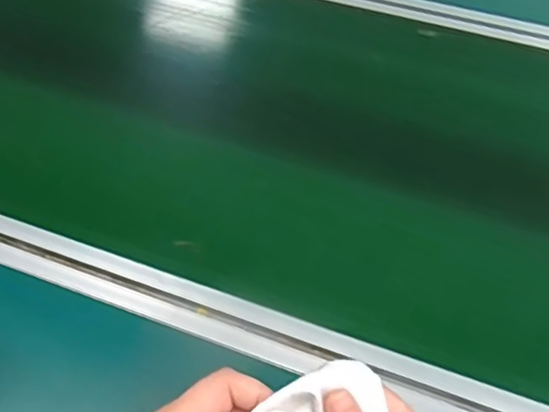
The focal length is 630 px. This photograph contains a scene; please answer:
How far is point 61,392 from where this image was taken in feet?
1.36

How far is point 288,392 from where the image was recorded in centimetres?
33.8

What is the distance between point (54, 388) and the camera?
0.42m

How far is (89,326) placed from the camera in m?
0.45

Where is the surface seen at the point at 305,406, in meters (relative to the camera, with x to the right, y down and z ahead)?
(0.015, 0.106, 0.339)

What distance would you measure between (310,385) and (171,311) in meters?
0.17

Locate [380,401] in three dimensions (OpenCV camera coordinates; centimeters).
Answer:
(5.5, 10.5, 35.2)

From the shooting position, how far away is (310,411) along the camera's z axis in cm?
34.0

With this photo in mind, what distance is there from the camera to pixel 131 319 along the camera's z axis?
459mm

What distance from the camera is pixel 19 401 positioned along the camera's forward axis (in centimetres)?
40.4

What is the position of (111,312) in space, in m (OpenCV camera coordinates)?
(-0.123, 0.080, 0.457)

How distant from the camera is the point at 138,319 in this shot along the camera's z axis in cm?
46.1

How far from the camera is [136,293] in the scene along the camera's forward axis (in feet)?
1.54
